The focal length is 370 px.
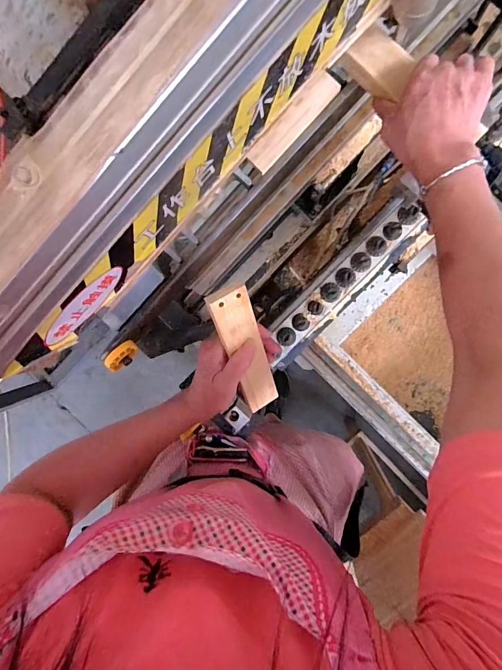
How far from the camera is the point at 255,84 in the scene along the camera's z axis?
287mm

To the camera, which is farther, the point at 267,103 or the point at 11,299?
the point at 267,103

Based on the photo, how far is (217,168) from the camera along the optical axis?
346mm

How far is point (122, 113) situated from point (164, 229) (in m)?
0.150

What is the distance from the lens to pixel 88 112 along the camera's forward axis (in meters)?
0.210

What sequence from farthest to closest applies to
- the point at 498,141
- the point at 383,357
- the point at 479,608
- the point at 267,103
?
the point at 383,357, the point at 498,141, the point at 267,103, the point at 479,608

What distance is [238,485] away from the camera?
1.207 ft

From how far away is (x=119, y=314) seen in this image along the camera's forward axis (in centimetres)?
47.5

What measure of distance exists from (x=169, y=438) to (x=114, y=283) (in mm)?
185

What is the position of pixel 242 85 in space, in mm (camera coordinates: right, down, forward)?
(-7, -187, 274)

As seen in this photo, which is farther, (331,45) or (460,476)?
(331,45)

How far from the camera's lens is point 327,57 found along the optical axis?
34.4 cm

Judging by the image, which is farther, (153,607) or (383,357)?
(383,357)

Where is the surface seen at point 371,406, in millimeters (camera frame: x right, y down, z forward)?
(360, 213, 1086)

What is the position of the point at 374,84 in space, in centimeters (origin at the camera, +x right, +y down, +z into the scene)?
(13.5, -27.4, 40.0)

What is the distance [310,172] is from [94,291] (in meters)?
0.398

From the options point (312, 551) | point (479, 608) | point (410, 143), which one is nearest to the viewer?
point (479, 608)

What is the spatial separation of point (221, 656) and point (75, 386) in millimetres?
1419

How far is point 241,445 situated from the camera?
537mm

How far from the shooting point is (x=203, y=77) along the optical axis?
240mm

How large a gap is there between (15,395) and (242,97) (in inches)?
42.08

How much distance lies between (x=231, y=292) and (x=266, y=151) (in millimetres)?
190

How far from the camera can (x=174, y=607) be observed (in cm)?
22.8
